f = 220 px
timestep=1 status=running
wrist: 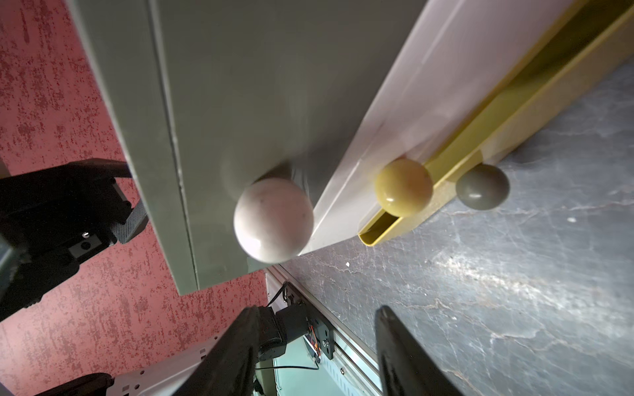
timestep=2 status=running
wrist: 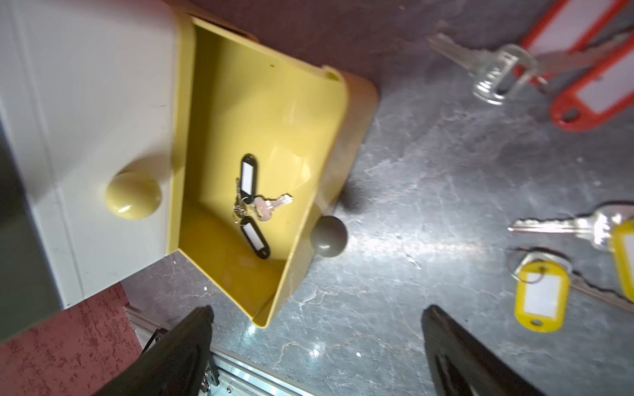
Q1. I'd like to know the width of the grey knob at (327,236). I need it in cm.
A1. 2.7 centimetres

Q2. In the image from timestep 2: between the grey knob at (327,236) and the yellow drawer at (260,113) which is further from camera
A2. The yellow drawer

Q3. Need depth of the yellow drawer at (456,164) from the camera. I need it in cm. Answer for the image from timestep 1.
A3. 13.0 centimetres

